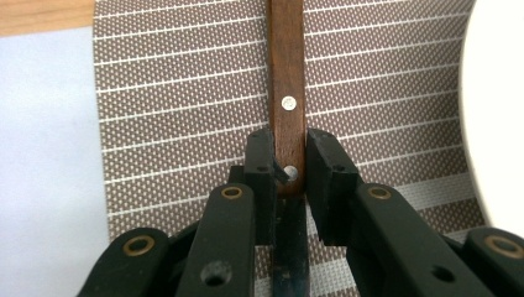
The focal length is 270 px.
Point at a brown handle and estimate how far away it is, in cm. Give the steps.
Location: (286, 116)
Edges: (270, 97), (304, 97)
Size in pixels = 304 - 270 = 34 px
Real size ≈ 1.3 cm
Distance = focal length * real size / size in pixels = 270 * 1.3 / 34 = 10.3 cm
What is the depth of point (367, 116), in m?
0.119
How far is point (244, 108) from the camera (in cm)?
11.7
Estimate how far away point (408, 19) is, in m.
0.131
